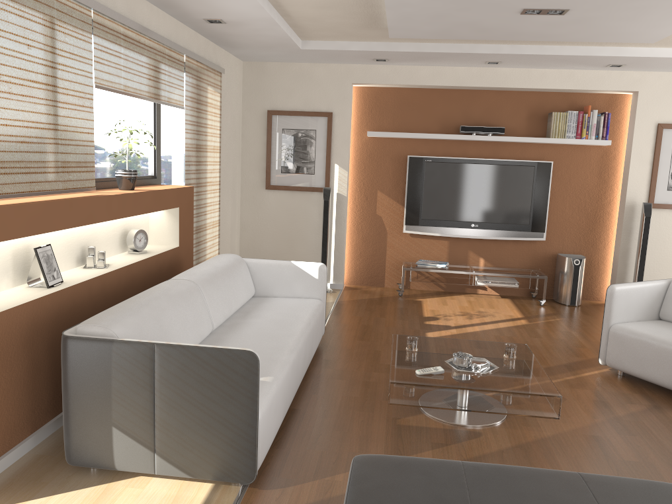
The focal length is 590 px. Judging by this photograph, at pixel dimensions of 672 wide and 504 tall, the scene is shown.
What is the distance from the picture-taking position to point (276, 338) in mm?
3547

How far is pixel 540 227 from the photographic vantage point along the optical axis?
6.58 metres

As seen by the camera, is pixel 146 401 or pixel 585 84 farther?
pixel 585 84

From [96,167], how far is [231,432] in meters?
2.36

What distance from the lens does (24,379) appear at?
282 centimetres

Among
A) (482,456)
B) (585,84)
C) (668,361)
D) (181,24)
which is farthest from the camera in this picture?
(585,84)

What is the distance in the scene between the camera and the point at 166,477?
2.68m

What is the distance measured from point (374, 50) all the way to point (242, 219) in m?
2.44

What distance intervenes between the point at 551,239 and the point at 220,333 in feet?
14.5

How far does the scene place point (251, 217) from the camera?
678cm

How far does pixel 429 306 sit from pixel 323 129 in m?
2.27

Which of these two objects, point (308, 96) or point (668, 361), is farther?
point (308, 96)

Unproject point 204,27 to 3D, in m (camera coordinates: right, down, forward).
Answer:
(-1.09, -1.87, 4.88)

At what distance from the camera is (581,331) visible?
17.9ft

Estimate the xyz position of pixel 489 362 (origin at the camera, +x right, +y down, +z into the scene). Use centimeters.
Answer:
(92, 66, 352)

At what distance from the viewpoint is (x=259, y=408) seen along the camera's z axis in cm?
261

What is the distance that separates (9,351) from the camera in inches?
106

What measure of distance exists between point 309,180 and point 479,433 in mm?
3991

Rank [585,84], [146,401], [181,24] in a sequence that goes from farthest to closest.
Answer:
1. [585,84]
2. [181,24]
3. [146,401]

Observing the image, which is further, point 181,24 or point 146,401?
point 181,24

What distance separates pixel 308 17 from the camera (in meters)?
4.73

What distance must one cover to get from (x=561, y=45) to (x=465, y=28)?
1.39 m

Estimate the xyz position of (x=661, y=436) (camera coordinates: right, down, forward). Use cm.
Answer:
(184, 104, 332)
